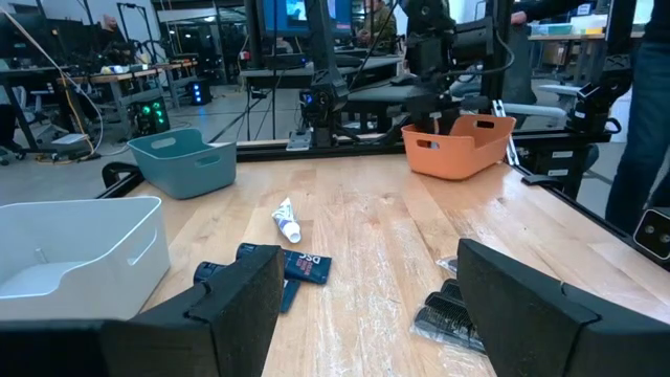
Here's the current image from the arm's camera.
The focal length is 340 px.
Q: Relative to the hand, does the white tube at [283, 215] fall on the left or right?
A: left
Q: How far is the white tube at [283, 215] from where the picture was taken? Measure in inches.
A: 18.2
